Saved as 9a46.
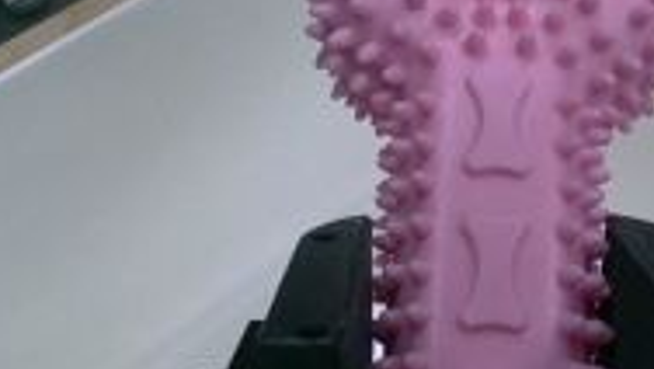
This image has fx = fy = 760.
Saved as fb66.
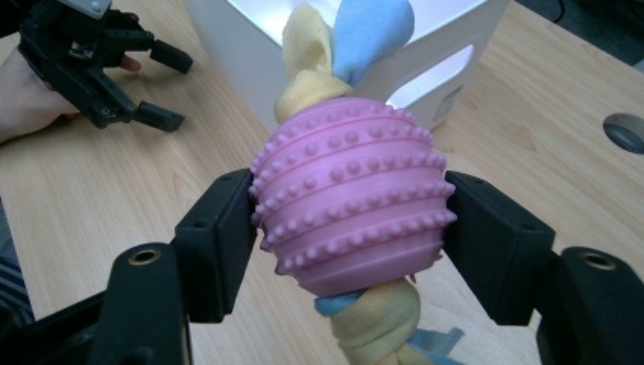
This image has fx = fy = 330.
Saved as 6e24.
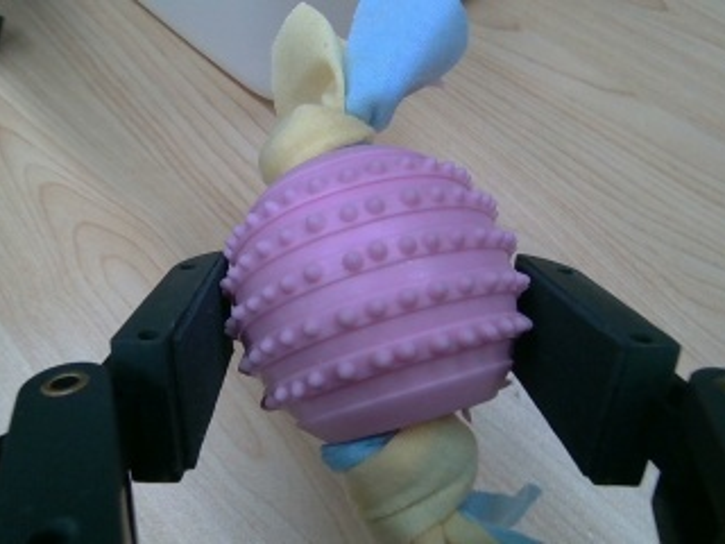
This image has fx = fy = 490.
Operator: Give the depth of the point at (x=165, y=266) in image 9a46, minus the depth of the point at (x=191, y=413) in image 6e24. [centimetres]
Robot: 20.0 cm
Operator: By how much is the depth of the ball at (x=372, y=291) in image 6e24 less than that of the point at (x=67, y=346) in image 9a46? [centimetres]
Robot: 19.3 cm
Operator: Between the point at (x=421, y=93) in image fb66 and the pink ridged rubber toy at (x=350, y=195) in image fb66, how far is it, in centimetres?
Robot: 18.6 cm
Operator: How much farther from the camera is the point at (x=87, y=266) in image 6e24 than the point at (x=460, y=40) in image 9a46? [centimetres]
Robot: 10.4 cm
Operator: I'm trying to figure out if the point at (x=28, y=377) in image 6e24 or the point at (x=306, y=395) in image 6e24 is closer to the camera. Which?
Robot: the point at (x=306, y=395) in image 6e24
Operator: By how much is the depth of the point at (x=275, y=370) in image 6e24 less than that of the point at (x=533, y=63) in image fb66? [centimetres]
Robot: 29.2 cm
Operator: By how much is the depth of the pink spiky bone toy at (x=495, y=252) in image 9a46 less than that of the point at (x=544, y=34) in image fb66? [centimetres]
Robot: 30.7 cm
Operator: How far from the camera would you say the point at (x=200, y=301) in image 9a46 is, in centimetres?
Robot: 29.6 cm
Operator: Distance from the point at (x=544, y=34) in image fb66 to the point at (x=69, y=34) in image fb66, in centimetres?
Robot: 48.9 cm
